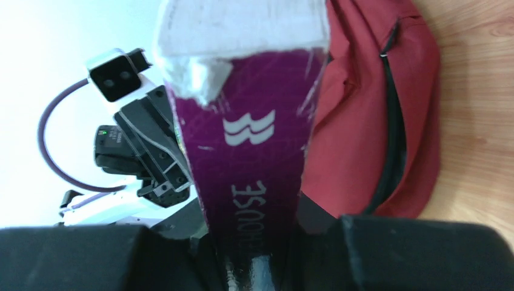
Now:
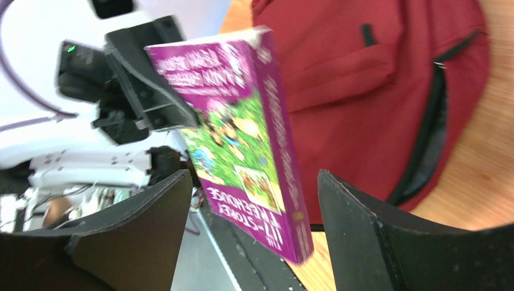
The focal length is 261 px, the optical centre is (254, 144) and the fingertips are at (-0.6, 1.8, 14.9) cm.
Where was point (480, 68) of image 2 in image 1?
[418, 44]
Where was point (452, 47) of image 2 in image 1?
[389, 38]
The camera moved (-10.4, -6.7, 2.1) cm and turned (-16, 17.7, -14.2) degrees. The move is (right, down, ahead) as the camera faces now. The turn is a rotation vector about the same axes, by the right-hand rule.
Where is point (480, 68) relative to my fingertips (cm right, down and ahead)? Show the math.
Same point in image 1: (418, 44)
Lens distortion: small
With the camera's turn undone = (418, 44) rotated by (16, -17.7, 14.2) degrees = (361, 8)
Parallax in x = 361 - 480 = -119 px
Pixels from centre = 361 - 254 = 107 px
Depth = (focal length · move right - pixels from centre · move ahead) / parallax = (261 · (-10.4) - 107 · 2.1) / (-119) = (-2714.4 - 224.7) / (-119) = -2939.1 / (-119) = 24.7 cm
Right of the camera ≈ 21.8 cm
Down from the camera ≈ -7.2 cm
Offset = (right, down, depth) - fingertips = (21.8, -7.2, 24.7) - (-0.6, 1.8, 14.9) = (22.4, -9.0, 9.8) cm
Between the fingers? no
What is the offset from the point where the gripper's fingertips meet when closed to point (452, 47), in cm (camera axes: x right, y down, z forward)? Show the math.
Same point in image 1: (389, 38)
Lens distortion: small
With the camera's turn undone = (389, 38) rotated by (16, -17.7, 14.2) degrees = (340, -9)
Parallax in x = 340 - 452 = -112 px
Pixels from centre = 340 - 254 = 86 px
Depth = (focal length · move right - pixels from centre · move ahead) / parallax = (261 · (-10.4) - 86 · 2.1) / (-112) = (-2714.4 - 180.6) / (-112) = -2895 / (-112) = 25.8 cm
Right of the camera ≈ 19.9 cm
Down from the camera ≈ -9.7 cm
Offset = (right, down, depth) - fingertips = (19.9, -9.7, 25.8) - (-0.6, 1.8, 14.9) = (20.5, -11.5, 10.9) cm
Between the fingers? no
